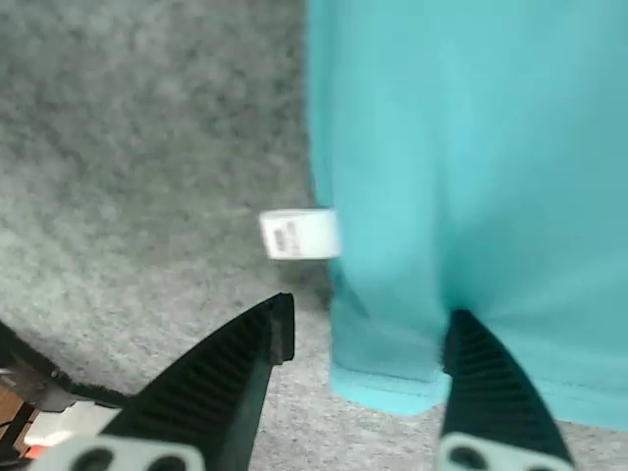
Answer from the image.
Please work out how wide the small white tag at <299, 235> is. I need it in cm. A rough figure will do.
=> 2 cm.
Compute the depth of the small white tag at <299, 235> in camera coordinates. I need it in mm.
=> 99 mm.
